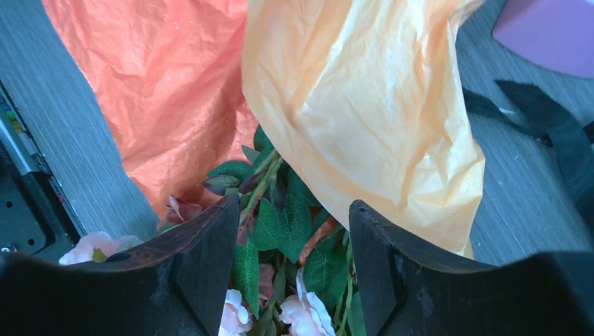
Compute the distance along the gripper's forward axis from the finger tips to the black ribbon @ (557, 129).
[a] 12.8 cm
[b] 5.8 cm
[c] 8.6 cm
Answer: [c] 8.6 cm
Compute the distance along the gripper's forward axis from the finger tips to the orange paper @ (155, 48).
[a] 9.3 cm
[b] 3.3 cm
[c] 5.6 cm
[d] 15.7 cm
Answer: [d] 15.7 cm
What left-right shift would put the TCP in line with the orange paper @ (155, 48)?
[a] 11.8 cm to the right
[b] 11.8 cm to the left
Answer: [b] 11.8 cm to the left
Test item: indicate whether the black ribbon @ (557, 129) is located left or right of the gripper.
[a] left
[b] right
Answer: [b] right
